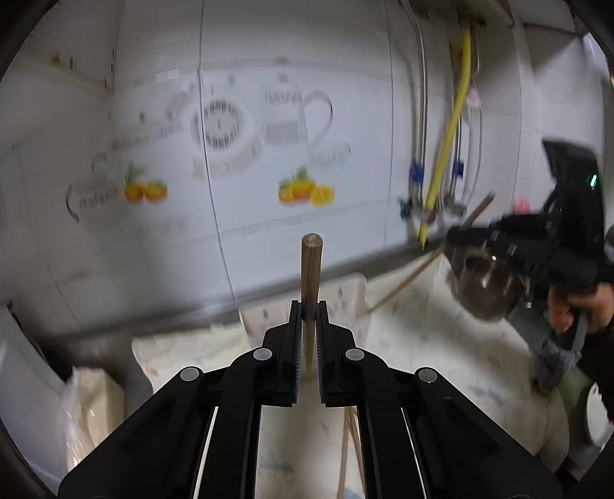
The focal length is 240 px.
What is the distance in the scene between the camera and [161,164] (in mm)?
254

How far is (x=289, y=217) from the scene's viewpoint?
377 mm

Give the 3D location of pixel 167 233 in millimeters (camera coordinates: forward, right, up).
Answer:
(297, -205, 21)

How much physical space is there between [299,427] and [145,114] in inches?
19.07

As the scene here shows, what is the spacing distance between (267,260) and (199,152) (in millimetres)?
205

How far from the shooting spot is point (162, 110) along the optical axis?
222mm

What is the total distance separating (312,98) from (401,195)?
277 millimetres

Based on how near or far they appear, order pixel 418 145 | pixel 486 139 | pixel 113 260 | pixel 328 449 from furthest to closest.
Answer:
pixel 486 139
pixel 418 145
pixel 113 260
pixel 328 449

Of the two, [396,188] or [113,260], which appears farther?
[396,188]

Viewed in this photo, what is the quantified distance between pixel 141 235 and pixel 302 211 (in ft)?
0.84

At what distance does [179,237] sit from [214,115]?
0.587 ft

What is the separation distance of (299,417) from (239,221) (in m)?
0.32

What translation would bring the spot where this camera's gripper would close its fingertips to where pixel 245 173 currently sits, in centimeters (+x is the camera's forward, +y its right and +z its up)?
(18.4, -9.0, 14.1)

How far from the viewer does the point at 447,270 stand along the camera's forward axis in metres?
0.58

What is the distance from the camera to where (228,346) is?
36.6 centimetres

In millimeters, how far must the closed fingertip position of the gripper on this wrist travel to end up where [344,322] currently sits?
201

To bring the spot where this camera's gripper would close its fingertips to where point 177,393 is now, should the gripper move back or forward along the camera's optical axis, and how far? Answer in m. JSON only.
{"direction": "back", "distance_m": 0.080}

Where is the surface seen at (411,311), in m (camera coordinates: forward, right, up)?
(0.482, 0.229, -0.142)

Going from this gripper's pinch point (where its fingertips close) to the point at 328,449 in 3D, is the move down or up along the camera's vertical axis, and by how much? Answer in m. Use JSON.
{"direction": "down", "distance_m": 0.250}

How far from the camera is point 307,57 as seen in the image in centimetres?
26.8

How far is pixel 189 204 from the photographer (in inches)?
11.65

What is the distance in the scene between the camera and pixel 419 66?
344 mm

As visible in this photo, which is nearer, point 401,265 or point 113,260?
point 113,260

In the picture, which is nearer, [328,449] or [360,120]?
[328,449]

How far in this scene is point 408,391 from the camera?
59mm

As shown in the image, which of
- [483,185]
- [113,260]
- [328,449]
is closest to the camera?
[328,449]

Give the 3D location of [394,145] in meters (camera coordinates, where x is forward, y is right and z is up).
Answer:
(0.405, 0.164, 0.197)
